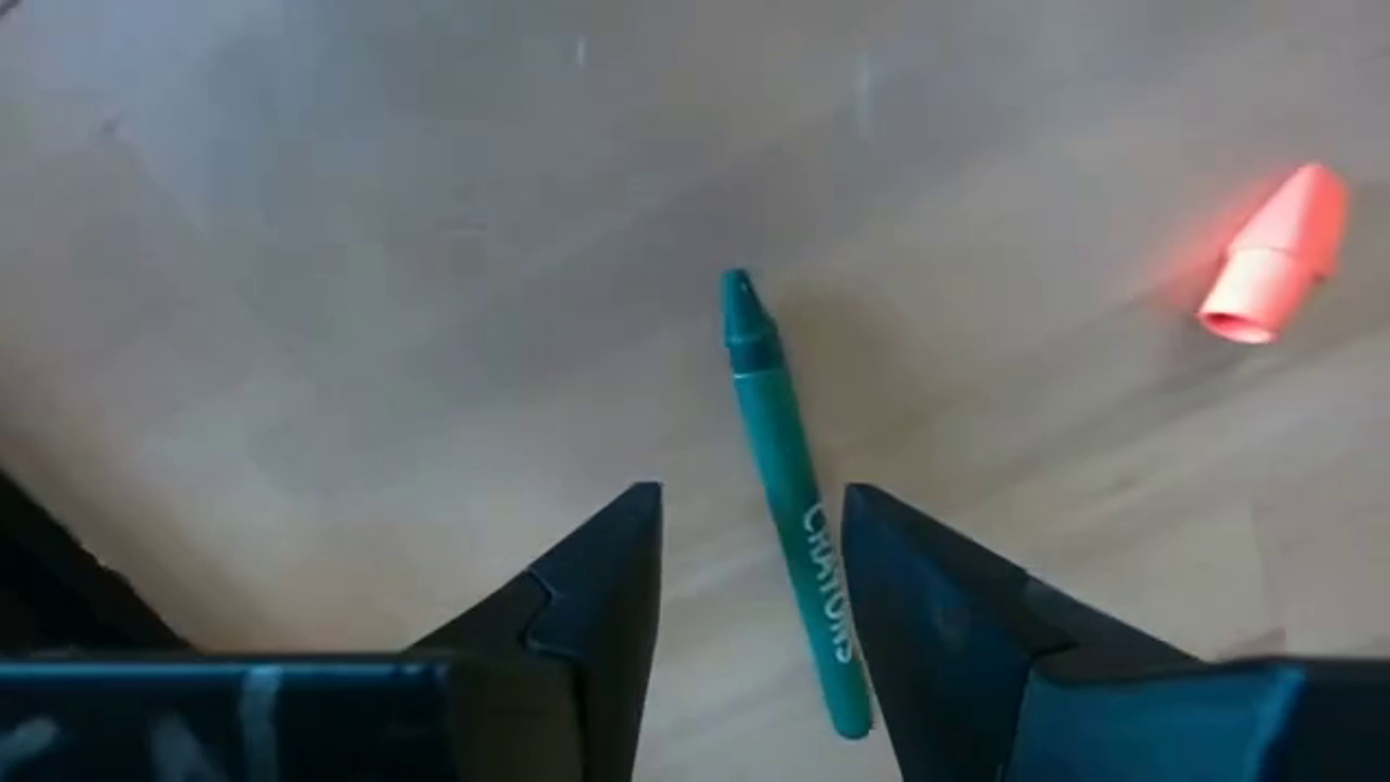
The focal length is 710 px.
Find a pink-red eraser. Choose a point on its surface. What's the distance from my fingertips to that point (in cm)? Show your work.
Where the fingertips would meet: pixel (764, 520), depth: about 11.0 cm
Pink-red eraser: pixel (1273, 229), depth: about 9.5 cm
Ahead = object depth - fingertip depth = 9.5 - 11.0 = -1.5 cm
Right of the fingertips: about 6.9 cm
Down from the fingertips: about -4.2 cm
Total distance = sqrt(ahead^2 + right^2 + down^2) = sqrt((-1.5)^2 + 6.9^2 + (-4.2)^2) = 8.2 cm
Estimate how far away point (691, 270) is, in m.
0.10
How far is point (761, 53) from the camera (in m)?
0.09
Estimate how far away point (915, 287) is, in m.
0.10
